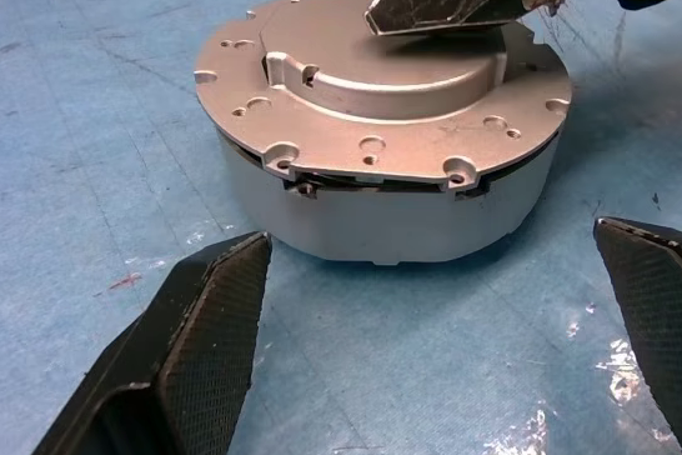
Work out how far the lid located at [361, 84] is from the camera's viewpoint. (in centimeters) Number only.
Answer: 11.1
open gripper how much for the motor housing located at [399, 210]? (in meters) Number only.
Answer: 0.058
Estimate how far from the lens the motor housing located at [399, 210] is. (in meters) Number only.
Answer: 0.105
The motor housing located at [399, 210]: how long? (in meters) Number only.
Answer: 0.090
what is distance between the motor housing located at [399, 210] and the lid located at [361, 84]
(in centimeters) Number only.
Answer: 3.0
